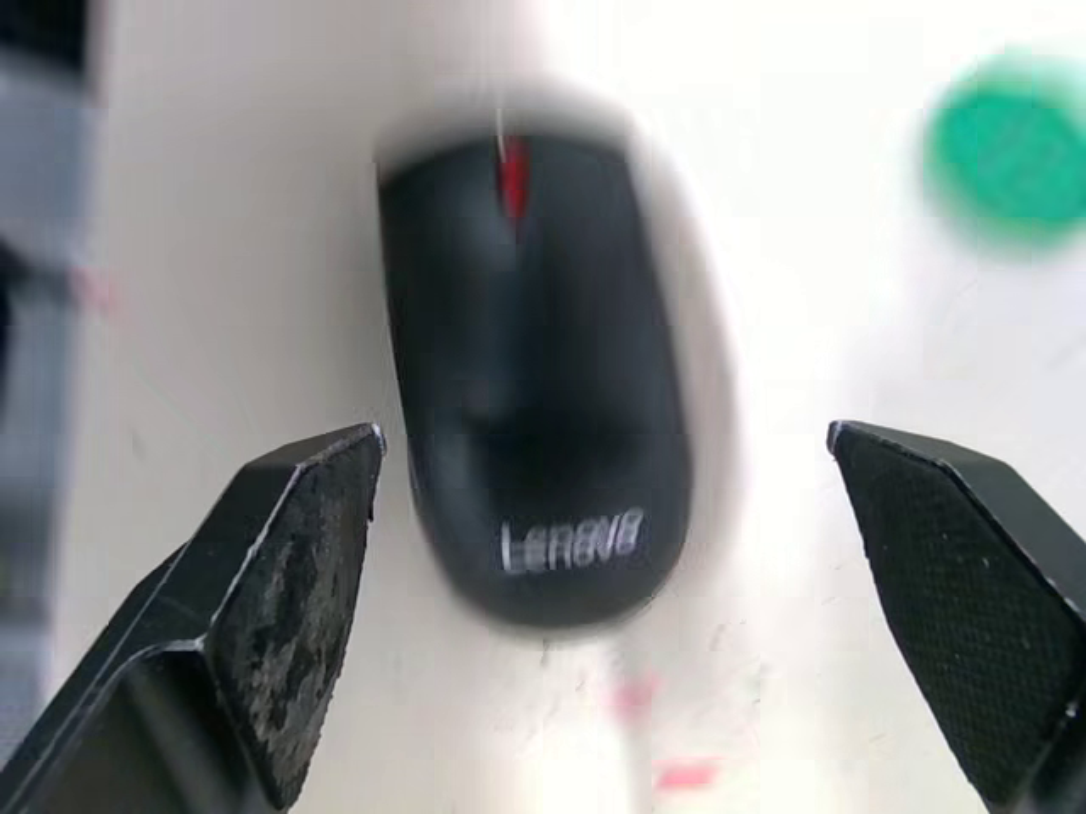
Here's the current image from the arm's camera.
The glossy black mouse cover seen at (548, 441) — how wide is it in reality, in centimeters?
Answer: 5.9 cm
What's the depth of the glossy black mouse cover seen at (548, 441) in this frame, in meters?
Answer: 0.129 m
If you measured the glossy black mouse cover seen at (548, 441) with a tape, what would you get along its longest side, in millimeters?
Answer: 102 mm
